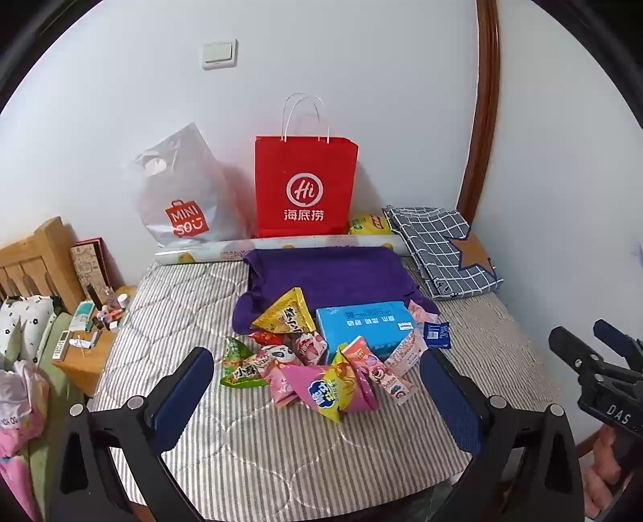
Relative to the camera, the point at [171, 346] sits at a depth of 36 centimeters.
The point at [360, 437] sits 27 centimeters from the camera.
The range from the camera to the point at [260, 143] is 46 centimeters.
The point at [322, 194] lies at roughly 55 centimeters from the camera.
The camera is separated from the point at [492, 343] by 41 centimeters.
